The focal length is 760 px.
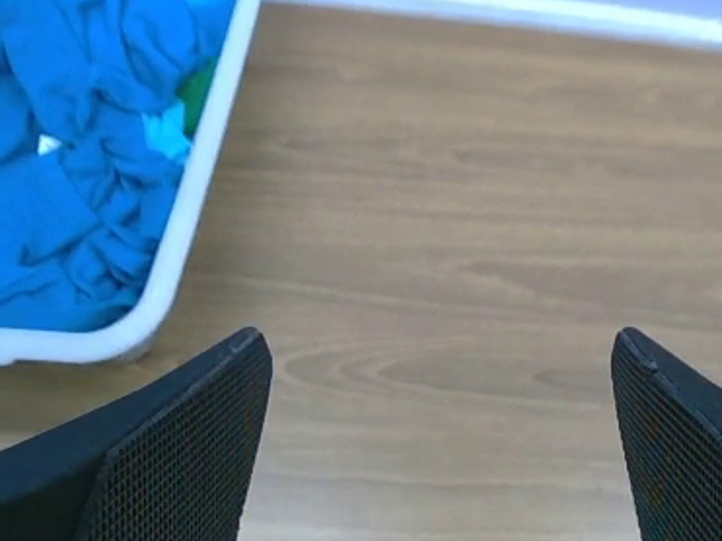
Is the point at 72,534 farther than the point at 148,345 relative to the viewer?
No

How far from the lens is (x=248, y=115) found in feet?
1.852

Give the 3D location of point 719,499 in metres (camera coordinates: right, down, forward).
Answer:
(0.042, 0.027, 0.084)

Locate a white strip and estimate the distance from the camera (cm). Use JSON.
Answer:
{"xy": [660, 20], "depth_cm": 61.5}

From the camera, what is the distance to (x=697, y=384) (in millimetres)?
106

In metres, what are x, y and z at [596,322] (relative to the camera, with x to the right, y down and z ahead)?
(0.153, 0.034, 0.482)

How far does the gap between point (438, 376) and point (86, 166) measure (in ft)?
0.789

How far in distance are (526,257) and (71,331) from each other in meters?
0.278

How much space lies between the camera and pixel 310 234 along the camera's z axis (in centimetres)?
51.6

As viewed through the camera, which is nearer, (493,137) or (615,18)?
(493,137)

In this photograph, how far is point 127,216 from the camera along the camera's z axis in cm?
44.8

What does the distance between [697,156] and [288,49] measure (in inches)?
12.73

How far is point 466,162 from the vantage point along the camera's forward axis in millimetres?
544

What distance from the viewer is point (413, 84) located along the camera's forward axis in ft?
1.902

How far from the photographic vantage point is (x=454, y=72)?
58.6cm

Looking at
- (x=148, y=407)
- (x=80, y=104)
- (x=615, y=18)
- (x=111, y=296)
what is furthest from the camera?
(x=615, y=18)

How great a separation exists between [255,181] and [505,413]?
0.231 metres

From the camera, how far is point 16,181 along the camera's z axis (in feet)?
1.484
